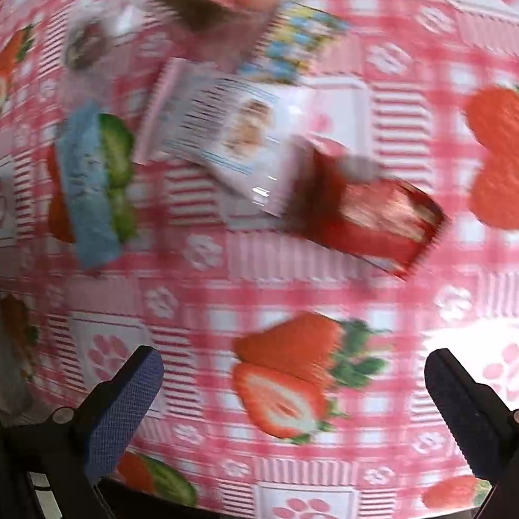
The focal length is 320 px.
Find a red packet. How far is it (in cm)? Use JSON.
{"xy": [355, 210], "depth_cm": 13.8}
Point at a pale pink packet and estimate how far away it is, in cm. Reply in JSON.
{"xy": [230, 124], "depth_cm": 13.3}
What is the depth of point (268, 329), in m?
0.171
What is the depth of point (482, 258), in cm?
14.7
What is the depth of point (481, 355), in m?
0.158
